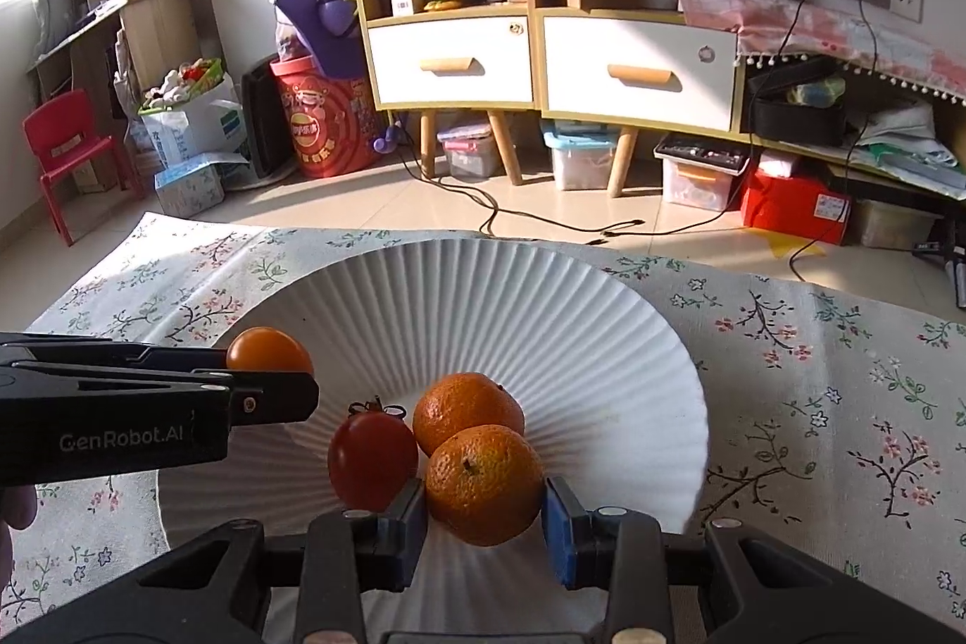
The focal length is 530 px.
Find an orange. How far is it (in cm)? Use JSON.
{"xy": [485, 485], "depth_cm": 12.9}
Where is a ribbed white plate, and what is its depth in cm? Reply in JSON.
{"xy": [606, 387], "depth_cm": 20.1}
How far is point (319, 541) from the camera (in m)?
0.083
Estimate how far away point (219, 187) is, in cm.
125.2
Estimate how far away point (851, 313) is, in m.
0.241
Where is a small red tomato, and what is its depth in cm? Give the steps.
Position in the image: (372, 454)
Edges: (336, 494), (402, 419)
Size in pixels = √((402 − 336)² + (494 − 419)²) = 100 px
Physical size ≈ 3.6 cm
Depth = focal length × physical size / size in pixels = 530 × 3.6 / 100 = 19.1 cm
